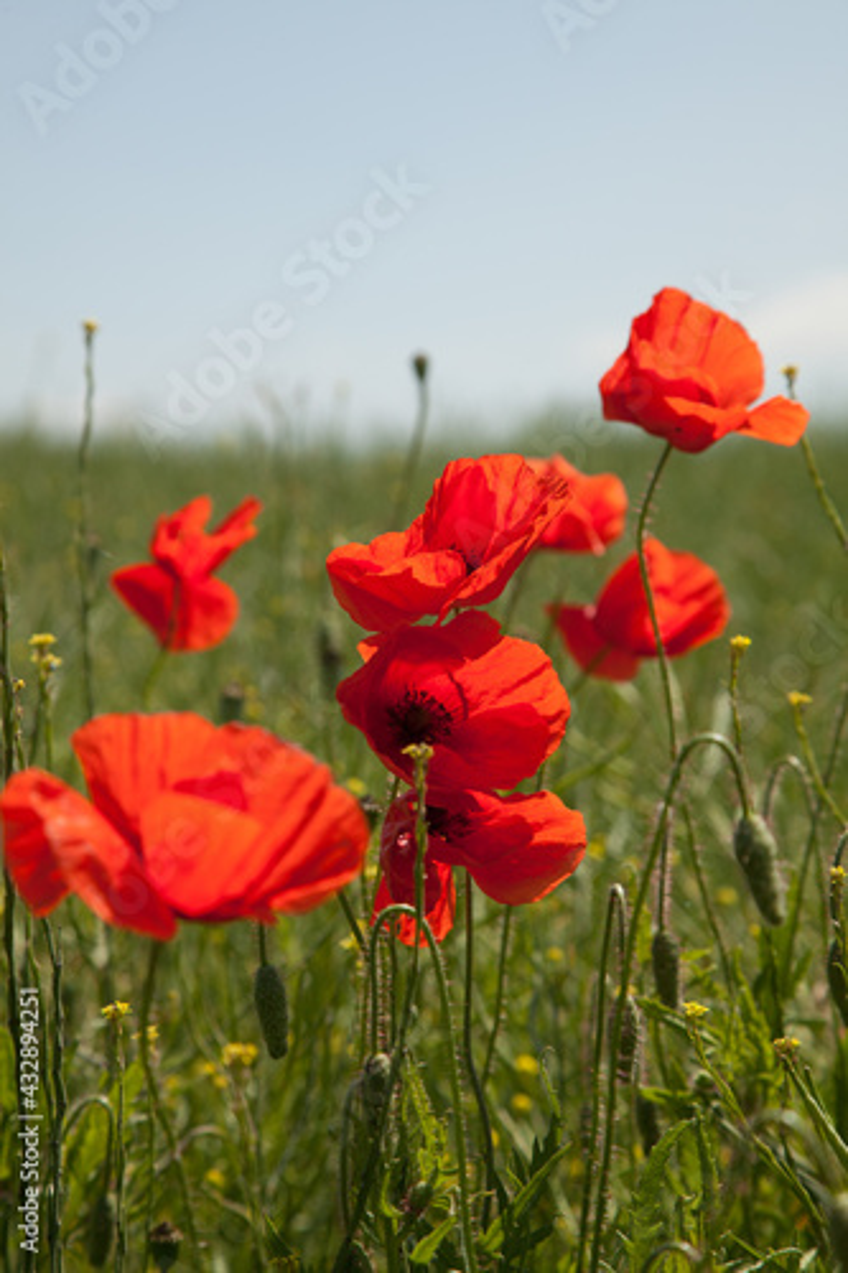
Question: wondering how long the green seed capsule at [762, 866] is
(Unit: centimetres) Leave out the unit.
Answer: 2.3

